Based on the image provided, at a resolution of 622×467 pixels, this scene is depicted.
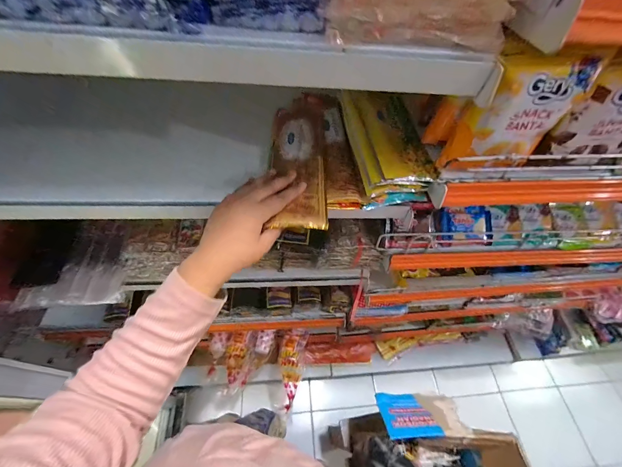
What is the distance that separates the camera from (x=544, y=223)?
1.845 ft

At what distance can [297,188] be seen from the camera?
0.373 m

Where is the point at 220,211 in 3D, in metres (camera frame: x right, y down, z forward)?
(-0.112, -0.027, 0.336)

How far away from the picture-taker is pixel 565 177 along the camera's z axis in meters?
0.377

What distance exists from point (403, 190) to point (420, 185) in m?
0.025

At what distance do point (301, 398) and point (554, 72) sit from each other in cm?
136.2

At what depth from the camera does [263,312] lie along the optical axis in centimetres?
80.9

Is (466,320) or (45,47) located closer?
(45,47)

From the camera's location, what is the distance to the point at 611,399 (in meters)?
1.291

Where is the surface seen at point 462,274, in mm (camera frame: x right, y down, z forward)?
(370, 101, 675)

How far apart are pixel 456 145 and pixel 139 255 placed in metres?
0.524

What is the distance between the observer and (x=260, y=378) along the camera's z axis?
3.820 ft

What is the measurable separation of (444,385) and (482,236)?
1.094 m

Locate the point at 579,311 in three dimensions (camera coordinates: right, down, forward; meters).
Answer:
(1.214, 0.352, 1.246)

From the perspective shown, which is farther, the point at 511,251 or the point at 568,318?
the point at 568,318

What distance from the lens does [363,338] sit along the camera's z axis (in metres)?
1.233

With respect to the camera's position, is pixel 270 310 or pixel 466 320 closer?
pixel 270 310

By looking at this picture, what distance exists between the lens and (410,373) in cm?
131.9

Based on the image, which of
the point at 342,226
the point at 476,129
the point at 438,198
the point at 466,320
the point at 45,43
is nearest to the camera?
the point at 45,43

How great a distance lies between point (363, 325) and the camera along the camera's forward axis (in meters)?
1.011

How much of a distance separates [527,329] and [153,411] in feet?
4.285

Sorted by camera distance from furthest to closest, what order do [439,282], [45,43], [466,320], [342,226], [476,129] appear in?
[466,320] → [439,282] → [342,226] → [476,129] → [45,43]

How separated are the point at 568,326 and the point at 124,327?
67.36 inches
